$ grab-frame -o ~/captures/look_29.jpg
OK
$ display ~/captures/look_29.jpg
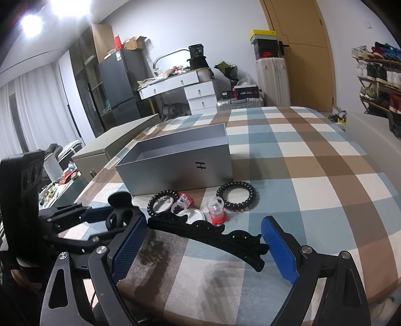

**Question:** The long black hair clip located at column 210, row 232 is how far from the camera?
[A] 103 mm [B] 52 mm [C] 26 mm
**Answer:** A

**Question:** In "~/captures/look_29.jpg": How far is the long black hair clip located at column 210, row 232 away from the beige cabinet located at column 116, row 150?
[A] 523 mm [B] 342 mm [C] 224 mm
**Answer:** A

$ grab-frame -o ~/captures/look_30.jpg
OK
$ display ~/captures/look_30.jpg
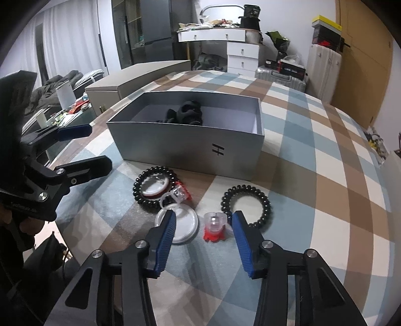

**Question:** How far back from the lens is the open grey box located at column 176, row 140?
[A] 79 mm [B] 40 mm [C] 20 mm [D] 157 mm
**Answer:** D

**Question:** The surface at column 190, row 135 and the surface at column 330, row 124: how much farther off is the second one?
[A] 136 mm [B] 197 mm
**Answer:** A

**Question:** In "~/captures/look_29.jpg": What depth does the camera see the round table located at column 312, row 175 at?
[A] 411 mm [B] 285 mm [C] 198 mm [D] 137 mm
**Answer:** C

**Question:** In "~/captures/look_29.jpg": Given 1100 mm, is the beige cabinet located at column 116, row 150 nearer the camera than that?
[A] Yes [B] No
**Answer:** A

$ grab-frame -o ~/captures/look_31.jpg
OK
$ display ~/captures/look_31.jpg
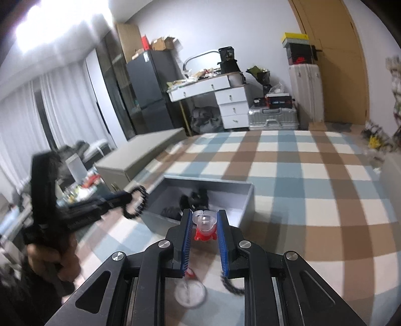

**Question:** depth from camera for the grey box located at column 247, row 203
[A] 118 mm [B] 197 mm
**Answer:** B

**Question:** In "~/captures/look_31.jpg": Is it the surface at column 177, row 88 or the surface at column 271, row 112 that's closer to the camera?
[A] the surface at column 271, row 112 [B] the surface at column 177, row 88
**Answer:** A

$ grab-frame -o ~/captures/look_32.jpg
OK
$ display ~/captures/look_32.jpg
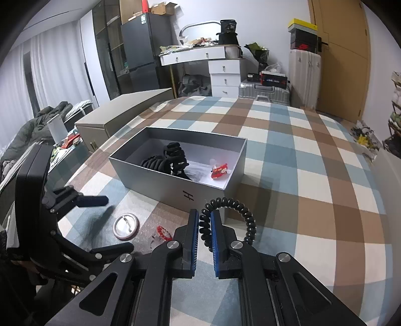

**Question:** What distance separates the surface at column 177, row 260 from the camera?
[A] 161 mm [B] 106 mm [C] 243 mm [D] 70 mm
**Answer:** D

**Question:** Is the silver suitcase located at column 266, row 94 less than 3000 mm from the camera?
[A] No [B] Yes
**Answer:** B

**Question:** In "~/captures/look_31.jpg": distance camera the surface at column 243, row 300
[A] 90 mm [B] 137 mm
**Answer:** B

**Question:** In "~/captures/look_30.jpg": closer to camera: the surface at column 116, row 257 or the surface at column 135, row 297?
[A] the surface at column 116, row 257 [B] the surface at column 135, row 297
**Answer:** B

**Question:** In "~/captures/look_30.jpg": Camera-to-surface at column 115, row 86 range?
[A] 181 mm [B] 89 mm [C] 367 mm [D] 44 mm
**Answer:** C

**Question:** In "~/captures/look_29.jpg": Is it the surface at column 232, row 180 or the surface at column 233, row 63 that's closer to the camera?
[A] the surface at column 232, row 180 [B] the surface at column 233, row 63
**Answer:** A

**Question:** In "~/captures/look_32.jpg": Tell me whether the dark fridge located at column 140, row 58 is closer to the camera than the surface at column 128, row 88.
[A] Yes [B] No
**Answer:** A

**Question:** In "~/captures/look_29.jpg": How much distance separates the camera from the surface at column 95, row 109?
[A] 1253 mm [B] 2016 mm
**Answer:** B

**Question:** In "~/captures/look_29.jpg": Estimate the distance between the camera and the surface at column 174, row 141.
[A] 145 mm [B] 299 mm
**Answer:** B

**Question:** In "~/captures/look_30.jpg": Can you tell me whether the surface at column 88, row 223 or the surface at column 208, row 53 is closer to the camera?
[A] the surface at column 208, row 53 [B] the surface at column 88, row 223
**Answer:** B

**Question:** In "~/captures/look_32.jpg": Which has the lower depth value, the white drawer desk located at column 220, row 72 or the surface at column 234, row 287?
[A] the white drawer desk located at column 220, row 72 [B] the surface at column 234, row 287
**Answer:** B

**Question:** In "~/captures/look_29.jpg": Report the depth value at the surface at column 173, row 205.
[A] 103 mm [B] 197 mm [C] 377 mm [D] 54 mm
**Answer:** B

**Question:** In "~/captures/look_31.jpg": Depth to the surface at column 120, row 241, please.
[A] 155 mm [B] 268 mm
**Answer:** B

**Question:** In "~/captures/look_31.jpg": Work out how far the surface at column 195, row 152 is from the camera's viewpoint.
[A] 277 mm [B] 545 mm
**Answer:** B

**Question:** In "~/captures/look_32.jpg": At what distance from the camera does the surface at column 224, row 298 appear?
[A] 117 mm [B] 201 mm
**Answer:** A

